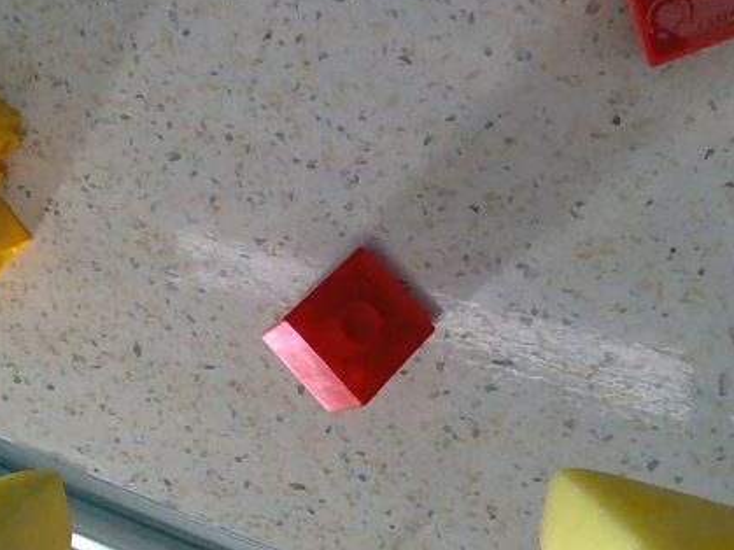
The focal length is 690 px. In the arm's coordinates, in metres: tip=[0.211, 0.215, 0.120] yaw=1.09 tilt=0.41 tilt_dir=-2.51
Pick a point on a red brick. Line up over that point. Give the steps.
Red brick: pixel (347, 328)
Going straight down, the gripper lands at: (446, 269)
Gap right in the picture ≈ -0.023 m
Gap up in the picture ≈ -0.013 m
Picture right, in the arm's axes = (cos(yaw), sin(yaw)) = (cos(1.09), sin(1.09)) = (0.462, 0.887)
Picture up, in the arm's axes = (-sin(yaw), cos(yaw)) = (-0.887, 0.462)
Move = gap right · picture right + gap up · picture up = -0.023 · (0.462, 0.887) + (-0.013) · (-0.887, 0.462) = (0.001, -0.026) m
Goal = tip + move = (0.211, 0.215) + (0.001, -0.026) = (0.212, 0.189) m
Distance to move = √(0.001² + (-0.026)²) = 0.026 m
Lined up to begin with (within 0.02 m)? 0.026 ≥ 0.02, so no
